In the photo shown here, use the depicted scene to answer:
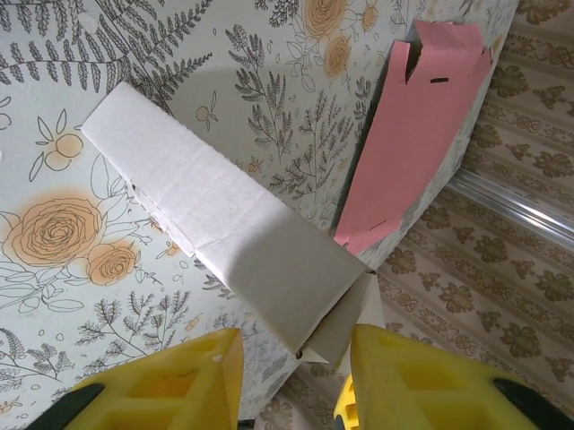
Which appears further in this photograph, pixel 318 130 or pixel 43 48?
pixel 318 130

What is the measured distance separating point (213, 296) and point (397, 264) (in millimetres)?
589

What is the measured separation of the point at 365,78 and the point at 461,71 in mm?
152

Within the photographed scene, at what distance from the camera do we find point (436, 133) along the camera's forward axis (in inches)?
17.22

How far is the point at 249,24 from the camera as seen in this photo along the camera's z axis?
17.9 cm

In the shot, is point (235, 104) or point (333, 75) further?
point (333, 75)

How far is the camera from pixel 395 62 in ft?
0.99

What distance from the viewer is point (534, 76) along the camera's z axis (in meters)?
0.57

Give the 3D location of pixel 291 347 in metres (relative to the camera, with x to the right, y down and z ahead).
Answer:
(0.000, 0.034, 0.090)

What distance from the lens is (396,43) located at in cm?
29.4

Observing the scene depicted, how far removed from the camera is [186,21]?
0.504ft

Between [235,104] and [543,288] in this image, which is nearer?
[235,104]

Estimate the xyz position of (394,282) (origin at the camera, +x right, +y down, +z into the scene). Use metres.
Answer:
(0.232, 0.150, 0.779)

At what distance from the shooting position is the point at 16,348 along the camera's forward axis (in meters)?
0.18

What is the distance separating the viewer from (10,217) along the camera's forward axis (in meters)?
0.14

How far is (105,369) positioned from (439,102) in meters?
0.40

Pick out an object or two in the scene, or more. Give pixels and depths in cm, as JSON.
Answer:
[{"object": "box", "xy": [233, 215], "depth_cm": 10.9}]

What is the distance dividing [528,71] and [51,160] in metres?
0.69
